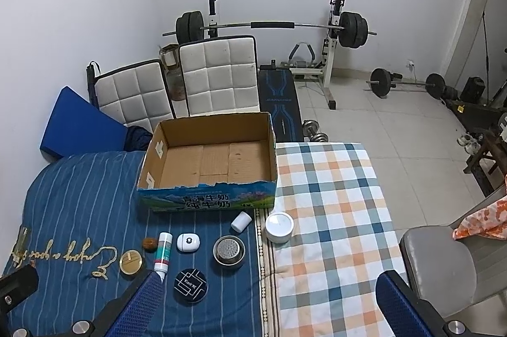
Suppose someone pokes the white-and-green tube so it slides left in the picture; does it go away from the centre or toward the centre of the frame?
Away from the centre
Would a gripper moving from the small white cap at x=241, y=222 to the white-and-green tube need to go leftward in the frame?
Yes
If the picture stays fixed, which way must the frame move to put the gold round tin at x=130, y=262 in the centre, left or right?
Left
